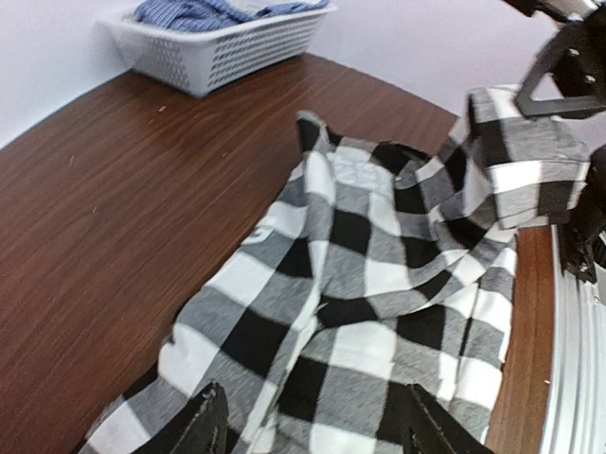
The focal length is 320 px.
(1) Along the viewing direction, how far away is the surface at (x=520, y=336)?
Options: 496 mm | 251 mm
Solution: 251 mm
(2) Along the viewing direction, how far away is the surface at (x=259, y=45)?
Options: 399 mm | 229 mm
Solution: 399 mm
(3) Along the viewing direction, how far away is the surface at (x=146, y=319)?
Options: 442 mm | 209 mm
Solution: 209 mm
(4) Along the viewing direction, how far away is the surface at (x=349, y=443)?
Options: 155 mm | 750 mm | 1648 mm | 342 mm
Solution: 155 mm
